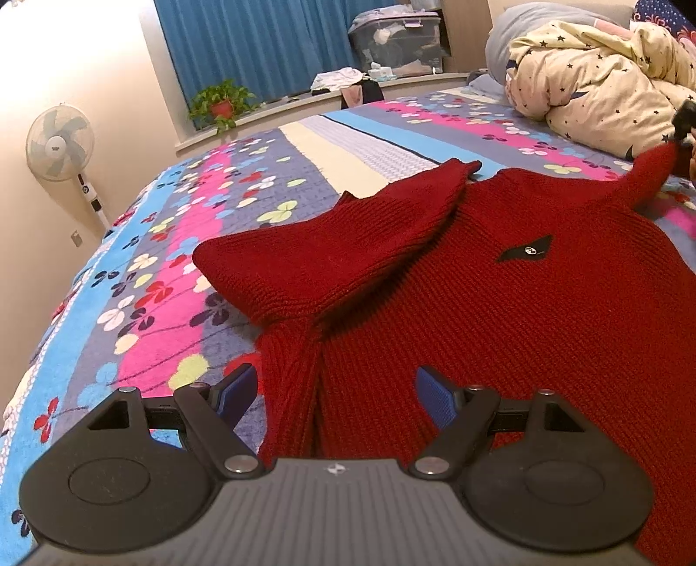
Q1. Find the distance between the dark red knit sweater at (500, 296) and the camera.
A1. ~24.3 cm

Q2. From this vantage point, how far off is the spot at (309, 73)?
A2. ~206.5 cm

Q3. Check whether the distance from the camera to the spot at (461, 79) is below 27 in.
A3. nope

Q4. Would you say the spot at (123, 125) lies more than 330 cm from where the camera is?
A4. nope

